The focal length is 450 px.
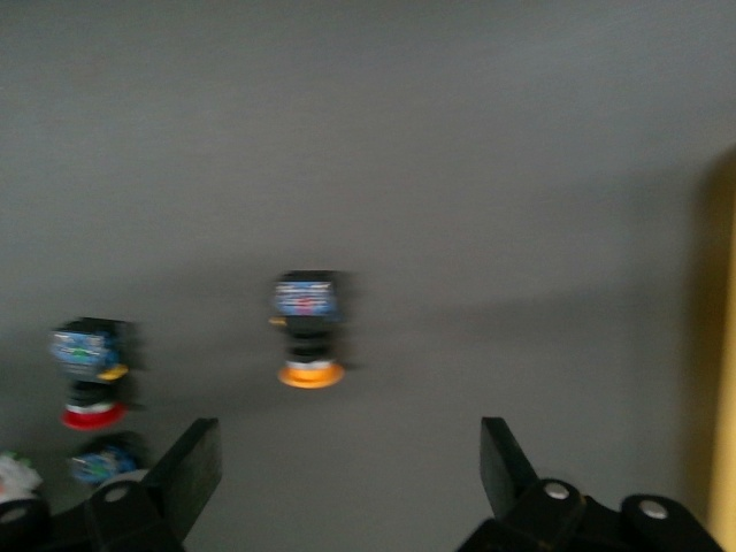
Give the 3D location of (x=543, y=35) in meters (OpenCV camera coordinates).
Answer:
(0.104, -0.147, 0.267)

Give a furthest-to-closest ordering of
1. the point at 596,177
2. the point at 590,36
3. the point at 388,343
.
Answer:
the point at 388,343 → the point at 596,177 → the point at 590,36

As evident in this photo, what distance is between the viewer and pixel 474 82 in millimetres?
276

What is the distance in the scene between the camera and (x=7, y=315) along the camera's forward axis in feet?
1.110

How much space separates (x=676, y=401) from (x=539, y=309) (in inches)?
5.15

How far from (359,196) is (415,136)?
2.10 inches

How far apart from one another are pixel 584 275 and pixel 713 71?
0.143 metres

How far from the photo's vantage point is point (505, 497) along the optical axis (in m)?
0.119

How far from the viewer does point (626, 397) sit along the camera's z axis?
333 mm

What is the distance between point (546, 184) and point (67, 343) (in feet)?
1.146

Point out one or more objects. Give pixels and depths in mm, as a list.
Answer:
- loose yellow-capped button (307, 328): 303 mm

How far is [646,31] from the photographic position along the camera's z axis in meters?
0.263

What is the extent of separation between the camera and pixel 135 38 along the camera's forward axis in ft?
0.913

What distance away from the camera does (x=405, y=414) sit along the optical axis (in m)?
0.347

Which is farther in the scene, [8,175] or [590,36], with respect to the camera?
[8,175]

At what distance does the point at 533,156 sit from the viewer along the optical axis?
0.943 ft

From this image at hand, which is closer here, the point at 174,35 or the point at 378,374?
the point at 174,35

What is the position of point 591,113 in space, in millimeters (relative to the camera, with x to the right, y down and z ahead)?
(139, -104, 278)
